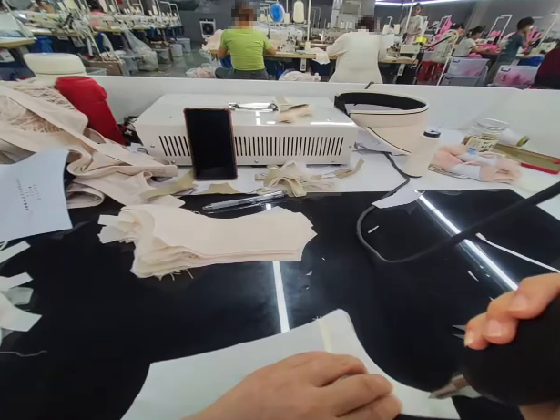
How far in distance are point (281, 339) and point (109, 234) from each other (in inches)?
10.63

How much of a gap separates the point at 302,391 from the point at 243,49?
275.1cm

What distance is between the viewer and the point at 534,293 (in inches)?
4.85

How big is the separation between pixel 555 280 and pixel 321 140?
47.4cm

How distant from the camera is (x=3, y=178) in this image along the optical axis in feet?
1.332

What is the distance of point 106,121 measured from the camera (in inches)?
22.56

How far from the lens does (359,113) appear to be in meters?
0.592

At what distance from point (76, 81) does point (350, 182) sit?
0.533 m

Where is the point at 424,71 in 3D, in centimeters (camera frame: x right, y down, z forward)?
(266.4, -336.9, 513.2)

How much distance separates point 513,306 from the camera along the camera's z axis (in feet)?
0.412

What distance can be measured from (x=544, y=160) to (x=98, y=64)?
4475mm

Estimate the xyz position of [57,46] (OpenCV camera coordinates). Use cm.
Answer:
(-245.9, -241.7, 342.0)

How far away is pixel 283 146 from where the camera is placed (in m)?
0.544

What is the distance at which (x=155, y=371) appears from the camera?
0.749ft

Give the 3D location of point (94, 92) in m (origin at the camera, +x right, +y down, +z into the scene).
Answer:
(-0.329, -0.277, 0.540)

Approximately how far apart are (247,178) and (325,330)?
375 millimetres

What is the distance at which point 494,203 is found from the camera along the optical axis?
1.847ft

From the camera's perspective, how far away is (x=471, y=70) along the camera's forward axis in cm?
442.0
